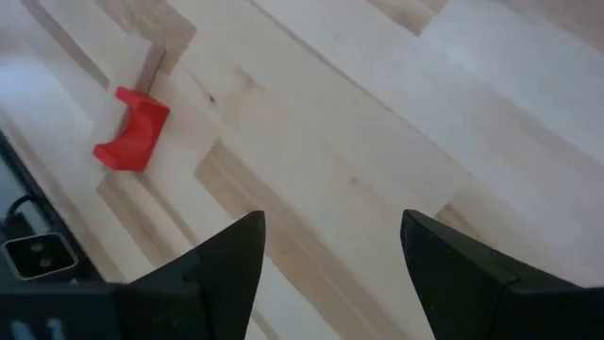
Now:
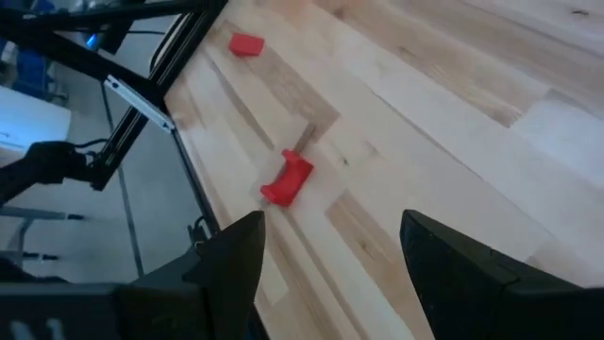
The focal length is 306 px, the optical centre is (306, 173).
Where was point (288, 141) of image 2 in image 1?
[126, 74]
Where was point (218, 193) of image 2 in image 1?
[43, 160]
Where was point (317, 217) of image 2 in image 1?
[184, 181]
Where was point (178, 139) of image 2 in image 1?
out of view
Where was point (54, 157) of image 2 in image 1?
out of view
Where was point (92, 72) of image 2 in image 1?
out of view
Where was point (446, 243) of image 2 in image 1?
on the gripper
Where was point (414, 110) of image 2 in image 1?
[297, 16]
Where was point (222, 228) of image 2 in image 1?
[58, 209]
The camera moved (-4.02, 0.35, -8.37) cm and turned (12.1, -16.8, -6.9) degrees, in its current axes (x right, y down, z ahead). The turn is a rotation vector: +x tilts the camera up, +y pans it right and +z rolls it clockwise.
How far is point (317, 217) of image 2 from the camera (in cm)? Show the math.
Match in image 1: (184, 181)
Lens distortion: small
Without the rotation = (184, 181) rotated by (-12.1, 16.8, 6.9) degrees = (274, 235)
Disparity in x = 274 - 317 = -43 px
Pixels from centre = 274 - 306 = -32 px
Depth = (focal length * move right - pixels from centre * move ahead) / disparity = (306 * (-4.02) - (-32) * (-8.37)) / (-43) = (-1230.12 - 267.84) / (-43) = -1497.96 / (-43) = 34.8 cm
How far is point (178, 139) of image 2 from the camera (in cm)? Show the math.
Match in image 1: out of view, so can't triangulate
Depth by eye: about 58.1 cm
